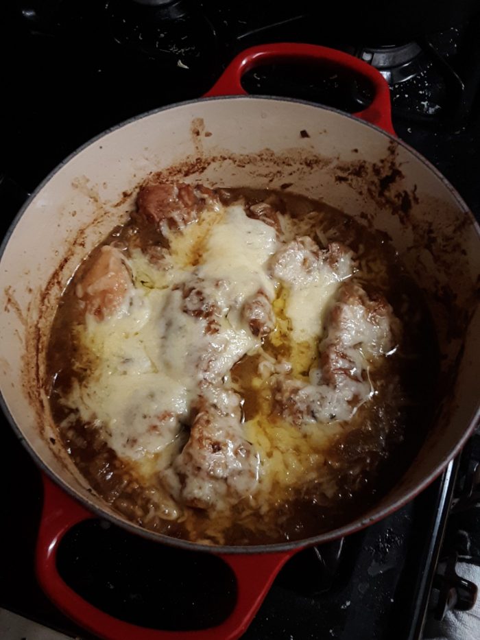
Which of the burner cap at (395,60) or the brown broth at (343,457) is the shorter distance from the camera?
The brown broth

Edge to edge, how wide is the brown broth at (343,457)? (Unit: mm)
226 millimeters

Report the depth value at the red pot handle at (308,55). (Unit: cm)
51.4 centimeters

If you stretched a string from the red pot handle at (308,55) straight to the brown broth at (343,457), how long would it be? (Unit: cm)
24.4 centimeters

